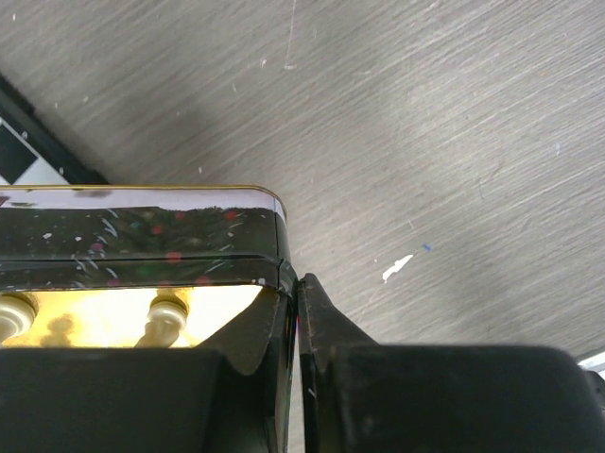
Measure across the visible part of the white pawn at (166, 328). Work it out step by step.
True size ~ 1.4 cm
Edges: (148, 321), (179, 334)
Size in pixels = sqrt((179 - 148)**2 + (334 - 321)**2) = 34 px
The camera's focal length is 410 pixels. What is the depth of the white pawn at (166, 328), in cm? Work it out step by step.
Distance from the camera = focal length * true size / size in pixels = 410 * 1.4 / 34 = 16.9 cm
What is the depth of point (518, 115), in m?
0.281
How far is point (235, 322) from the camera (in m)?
0.095
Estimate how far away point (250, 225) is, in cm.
12.8
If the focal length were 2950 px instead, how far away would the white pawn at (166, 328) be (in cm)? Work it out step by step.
Distance from the camera = focal length * true size / size in pixels = 2950 * 1.4 / 34 = 121.5 cm
